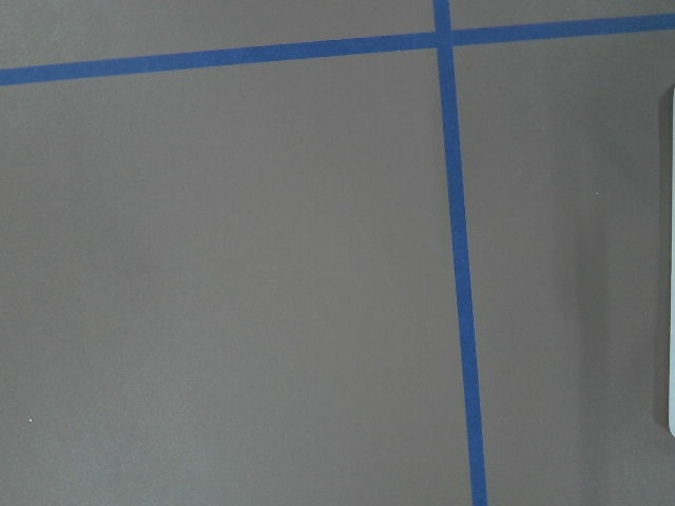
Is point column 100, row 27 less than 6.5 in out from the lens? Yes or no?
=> No.
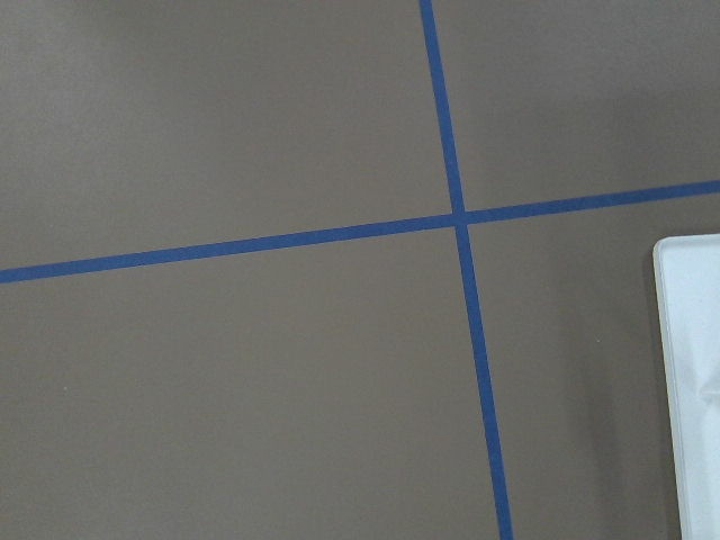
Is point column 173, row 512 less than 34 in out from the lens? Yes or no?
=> Yes.
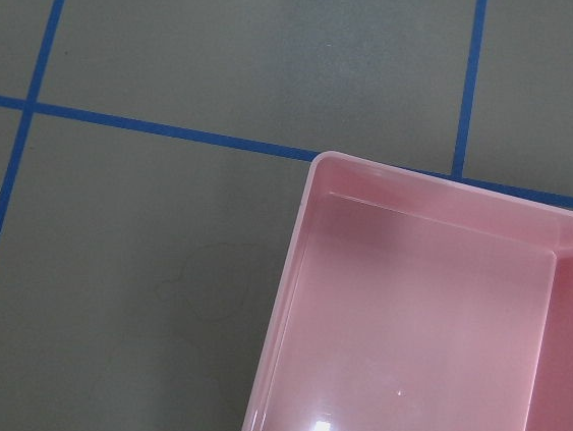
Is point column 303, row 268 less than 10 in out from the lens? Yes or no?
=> No.
